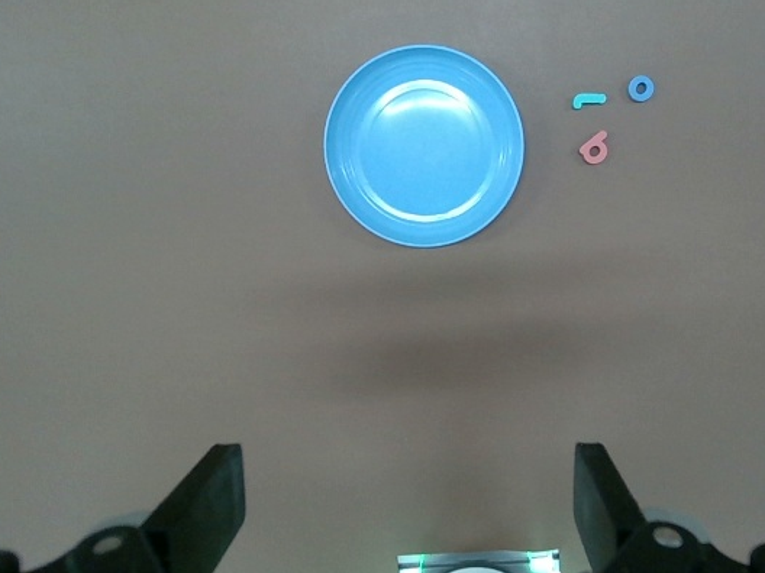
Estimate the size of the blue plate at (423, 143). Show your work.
Real span ~ 20.0 cm
Opposite edges: (424, 45), (424, 248)
Apparent span = 248 - 45 = 203 px
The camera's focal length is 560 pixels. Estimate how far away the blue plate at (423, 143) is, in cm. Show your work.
Distance from the camera = focal length * real span / apparent span = 560 * 20.0 / 203 = 55.2 cm
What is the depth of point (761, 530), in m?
0.65
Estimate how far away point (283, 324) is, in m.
0.62
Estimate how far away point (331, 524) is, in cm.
66.6
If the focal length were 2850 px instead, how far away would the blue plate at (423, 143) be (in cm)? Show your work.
Distance from the camera = focal length * real span / apparent span = 2850 * 20.0 / 203 = 280.8 cm
